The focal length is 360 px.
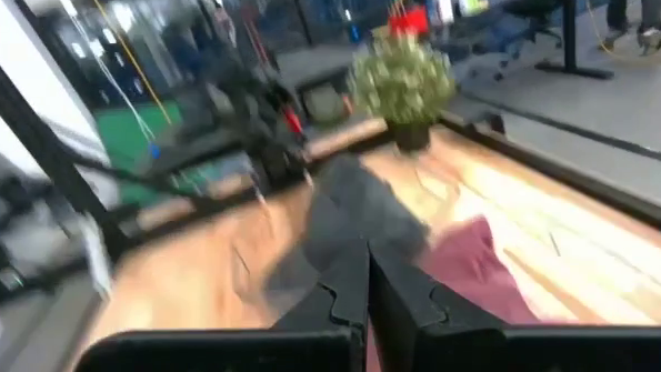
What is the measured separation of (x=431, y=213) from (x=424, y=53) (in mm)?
286

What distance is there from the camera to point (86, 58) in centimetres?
339.0

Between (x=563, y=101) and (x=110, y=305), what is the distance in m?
2.902

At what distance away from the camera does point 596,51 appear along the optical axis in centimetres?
308.6

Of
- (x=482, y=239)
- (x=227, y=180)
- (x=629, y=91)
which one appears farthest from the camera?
(x=629, y=91)

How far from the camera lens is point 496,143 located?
0.627 m

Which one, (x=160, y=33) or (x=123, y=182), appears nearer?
(x=123, y=182)

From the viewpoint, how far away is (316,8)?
11.758ft

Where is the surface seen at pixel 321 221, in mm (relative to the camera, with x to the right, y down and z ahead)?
(-10, 43, 430)

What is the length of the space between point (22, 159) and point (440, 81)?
3184 millimetres

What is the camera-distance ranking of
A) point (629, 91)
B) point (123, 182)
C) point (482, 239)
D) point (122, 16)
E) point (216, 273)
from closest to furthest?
point (482, 239)
point (216, 273)
point (123, 182)
point (629, 91)
point (122, 16)

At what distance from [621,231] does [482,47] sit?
3637 millimetres

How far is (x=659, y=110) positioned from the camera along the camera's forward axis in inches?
79.70

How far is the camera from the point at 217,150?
1083 millimetres

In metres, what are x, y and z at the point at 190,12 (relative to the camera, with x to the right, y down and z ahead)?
(-1.350, -1.670, 3.475)

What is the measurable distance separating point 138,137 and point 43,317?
131.24 inches

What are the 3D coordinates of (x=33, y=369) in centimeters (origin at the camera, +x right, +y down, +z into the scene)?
(-44.6, 27.6, 53.6)

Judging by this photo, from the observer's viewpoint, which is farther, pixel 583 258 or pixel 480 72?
pixel 480 72

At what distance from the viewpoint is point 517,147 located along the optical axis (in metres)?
0.582

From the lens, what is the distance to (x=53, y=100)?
10.388 ft

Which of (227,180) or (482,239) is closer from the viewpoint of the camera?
(482,239)

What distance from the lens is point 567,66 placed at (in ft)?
9.662

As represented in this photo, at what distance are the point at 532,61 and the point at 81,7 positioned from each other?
419.0 centimetres
